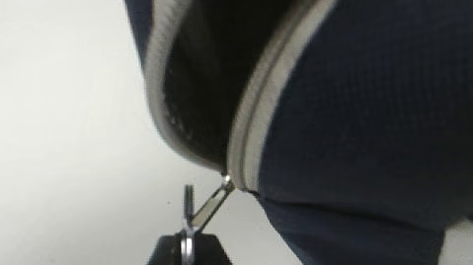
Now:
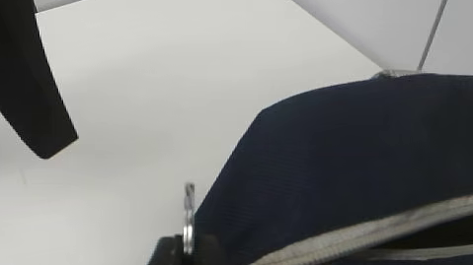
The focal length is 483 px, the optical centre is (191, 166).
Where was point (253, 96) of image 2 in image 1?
out of view
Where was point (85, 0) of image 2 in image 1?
out of view
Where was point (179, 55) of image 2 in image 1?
out of view
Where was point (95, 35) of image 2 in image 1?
out of view
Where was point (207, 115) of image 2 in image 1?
out of view
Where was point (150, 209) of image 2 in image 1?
out of view
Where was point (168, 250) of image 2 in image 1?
on the gripper
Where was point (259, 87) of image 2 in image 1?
out of view
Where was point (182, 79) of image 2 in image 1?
out of view
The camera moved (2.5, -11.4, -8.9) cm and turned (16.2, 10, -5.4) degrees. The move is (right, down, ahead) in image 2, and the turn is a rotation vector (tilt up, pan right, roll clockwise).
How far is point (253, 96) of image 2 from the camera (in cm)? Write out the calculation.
In image 1: out of view, so can't triangulate
Depth: about 57.7 cm
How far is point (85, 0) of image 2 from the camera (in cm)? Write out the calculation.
In image 1: out of view, so can't triangulate
Depth: about 76.6 cm
